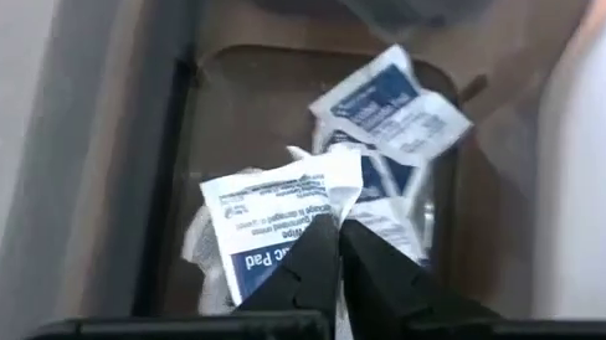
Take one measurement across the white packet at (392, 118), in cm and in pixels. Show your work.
Real size ≈ 4.9 cm
Edge pixels: (352, 75), (430, 159)
Size in pixels = √((430 − 352)² + (159 − 75)²) = 115 px
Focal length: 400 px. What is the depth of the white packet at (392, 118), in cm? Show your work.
Depth = focal length × real size / size in pixels = 400 × 4.9 / 115 = 17.0 cm
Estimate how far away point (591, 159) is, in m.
0.104
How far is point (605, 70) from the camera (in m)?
0.103
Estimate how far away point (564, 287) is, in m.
0.105
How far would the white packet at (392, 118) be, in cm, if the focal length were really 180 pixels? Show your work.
Depth = focal length × real size / size in pixels = 180 × 4.9 / 115 = 7.7 cm
